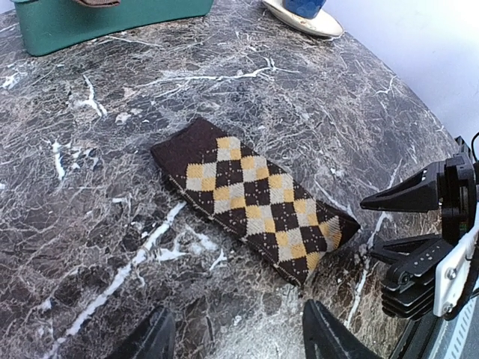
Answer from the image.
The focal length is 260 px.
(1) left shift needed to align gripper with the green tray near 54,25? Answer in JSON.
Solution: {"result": true}
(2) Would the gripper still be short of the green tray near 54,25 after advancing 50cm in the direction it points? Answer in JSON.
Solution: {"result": false}
